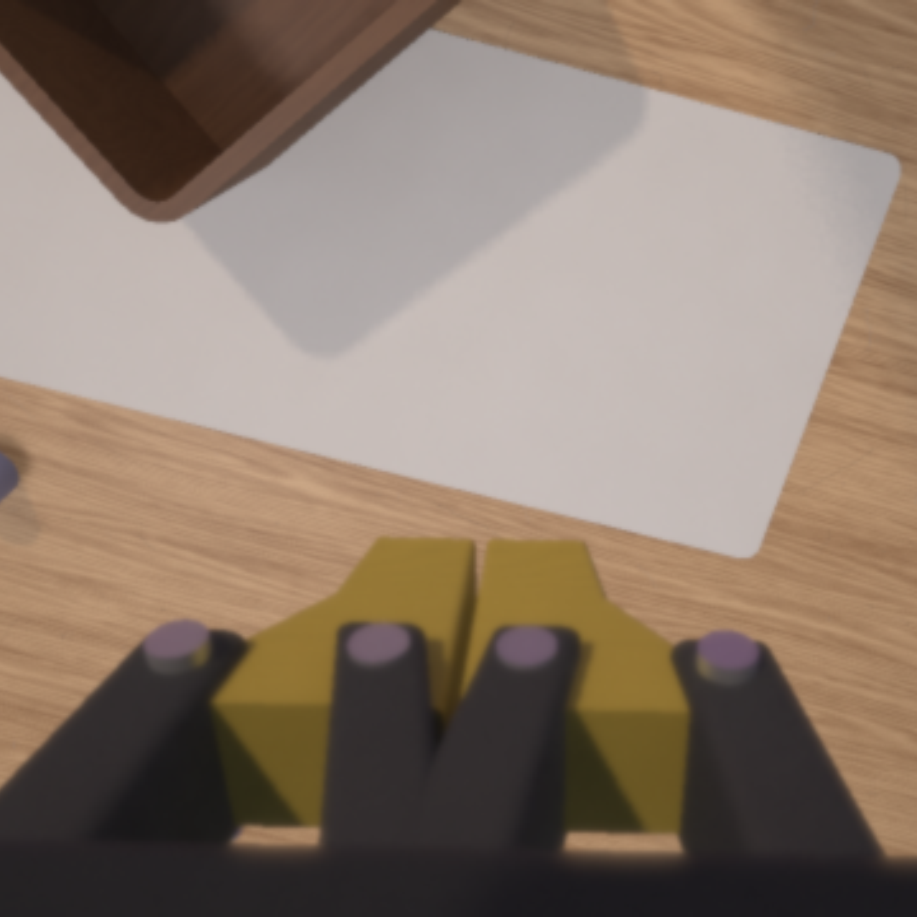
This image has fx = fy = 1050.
- I need to center on point <329, 289>. Shift left or right? Answer in JSON.
- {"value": "left"}
- Please estimate how far point <436, 255> lies ahead of the gripper tips along its pointing axis. Report lengths in inches. A rough figure will do. Answer in JSON.
- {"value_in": 15}
- Would you say point <436, 255> is left or right of the gripper? Answer in JSON.
- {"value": "left"}
